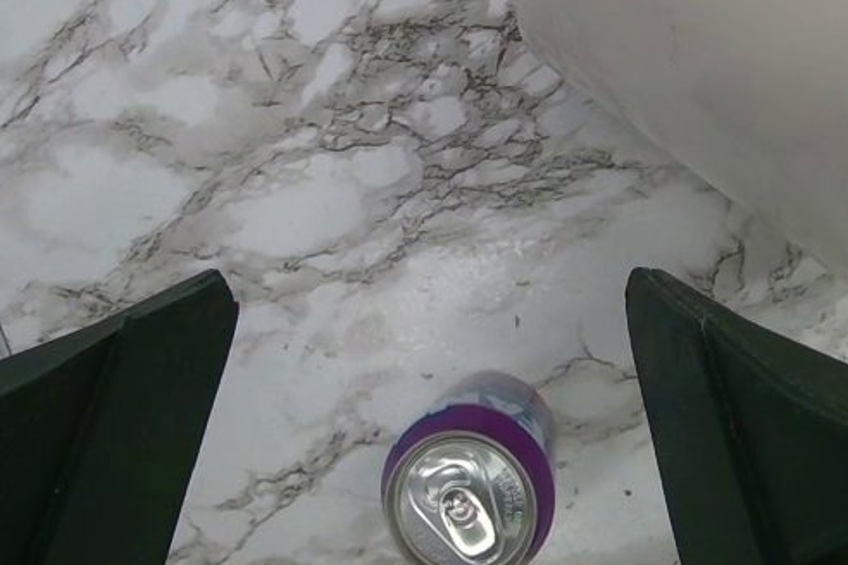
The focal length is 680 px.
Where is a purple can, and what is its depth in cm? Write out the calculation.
Position in the image: (467, 476)
Edges: (381, 479), (552, 479)
Size in the image = 552 - 381 = 171 px
True size ≈ 6.2 cm
Depth = focal length · true size / size in the image = 680 · 6.2 / 171 = 24.7 cm
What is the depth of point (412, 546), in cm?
23.9
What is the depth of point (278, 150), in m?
0.38
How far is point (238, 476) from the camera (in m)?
0.36
